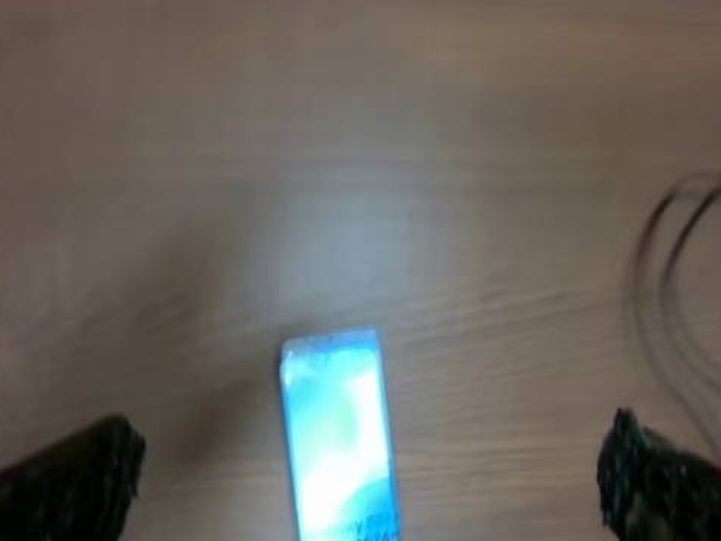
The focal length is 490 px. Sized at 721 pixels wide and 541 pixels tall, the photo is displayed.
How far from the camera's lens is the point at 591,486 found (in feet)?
1.33

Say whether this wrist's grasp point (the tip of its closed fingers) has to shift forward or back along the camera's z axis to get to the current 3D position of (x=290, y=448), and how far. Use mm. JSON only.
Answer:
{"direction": "forward", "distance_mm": 257}

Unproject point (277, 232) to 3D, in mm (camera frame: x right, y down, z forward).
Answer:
(-62, -28, 365)

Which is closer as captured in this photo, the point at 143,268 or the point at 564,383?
the point at 143,268

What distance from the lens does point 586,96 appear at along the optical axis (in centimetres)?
42.7

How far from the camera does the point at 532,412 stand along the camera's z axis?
399 mm

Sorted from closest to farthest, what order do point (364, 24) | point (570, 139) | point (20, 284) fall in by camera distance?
point (20, 284) < point (364, 24) < point (570, 139)

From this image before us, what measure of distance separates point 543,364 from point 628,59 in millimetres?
291

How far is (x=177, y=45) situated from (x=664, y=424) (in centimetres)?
50.9

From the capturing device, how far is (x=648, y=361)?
423 mm

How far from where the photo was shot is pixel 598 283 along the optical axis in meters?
0.42

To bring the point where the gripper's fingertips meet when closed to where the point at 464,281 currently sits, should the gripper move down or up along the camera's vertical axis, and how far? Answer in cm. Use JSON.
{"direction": "up", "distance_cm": 2.5}

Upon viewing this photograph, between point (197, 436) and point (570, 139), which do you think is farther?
point (570, 139)

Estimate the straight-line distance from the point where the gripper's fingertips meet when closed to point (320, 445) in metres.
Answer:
0.28

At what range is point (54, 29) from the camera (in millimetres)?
344

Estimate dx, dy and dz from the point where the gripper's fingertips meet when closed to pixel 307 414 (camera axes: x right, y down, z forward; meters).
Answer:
(-0.041, 0.070, 0.259)

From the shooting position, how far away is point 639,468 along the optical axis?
0.08 m

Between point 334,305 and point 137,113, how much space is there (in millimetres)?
197

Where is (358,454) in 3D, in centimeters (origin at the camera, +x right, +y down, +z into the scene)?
(-0.1, 13.6, 36.0)

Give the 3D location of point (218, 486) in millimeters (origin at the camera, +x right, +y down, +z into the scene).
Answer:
(-101, 153, 348)

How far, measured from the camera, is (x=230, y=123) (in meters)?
0.36

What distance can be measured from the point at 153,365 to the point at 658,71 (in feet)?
1.65

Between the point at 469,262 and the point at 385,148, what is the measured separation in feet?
0.37

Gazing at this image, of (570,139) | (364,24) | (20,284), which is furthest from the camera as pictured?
(570,139)

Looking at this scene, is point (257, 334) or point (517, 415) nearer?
point (257, 334)

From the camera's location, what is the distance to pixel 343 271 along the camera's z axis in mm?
374

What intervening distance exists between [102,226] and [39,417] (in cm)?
13.4
